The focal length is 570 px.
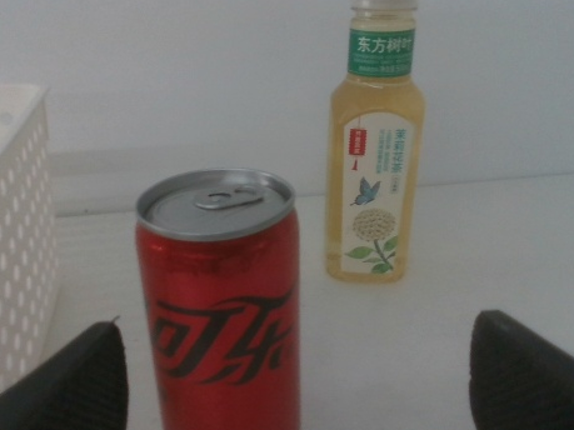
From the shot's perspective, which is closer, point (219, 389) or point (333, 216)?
point (219, 389)

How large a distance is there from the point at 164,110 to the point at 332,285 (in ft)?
0.711

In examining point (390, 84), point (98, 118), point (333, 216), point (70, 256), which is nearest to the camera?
point (390, 84)

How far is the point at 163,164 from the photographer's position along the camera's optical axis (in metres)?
0.519

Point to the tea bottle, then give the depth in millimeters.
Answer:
[377, 146], 349 millimeters

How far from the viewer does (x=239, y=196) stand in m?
0.186

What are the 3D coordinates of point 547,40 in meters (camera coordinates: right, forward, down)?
(0.238, 0.527, -0.160)

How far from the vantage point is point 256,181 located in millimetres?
197

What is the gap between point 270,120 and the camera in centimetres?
51.7

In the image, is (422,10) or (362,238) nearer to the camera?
(362,238)

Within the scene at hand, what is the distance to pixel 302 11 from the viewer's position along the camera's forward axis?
0.476 meters

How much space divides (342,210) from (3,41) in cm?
30.2

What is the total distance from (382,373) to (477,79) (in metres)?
0.322

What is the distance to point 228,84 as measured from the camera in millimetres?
494

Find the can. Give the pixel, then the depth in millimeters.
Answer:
(220, 300), 174 millimeters

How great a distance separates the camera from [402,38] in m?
0.324

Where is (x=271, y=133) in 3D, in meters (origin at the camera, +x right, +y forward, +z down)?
(-0.014, 0.523, -0.076)

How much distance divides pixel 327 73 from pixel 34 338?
12.68 inches

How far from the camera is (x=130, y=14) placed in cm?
45.4
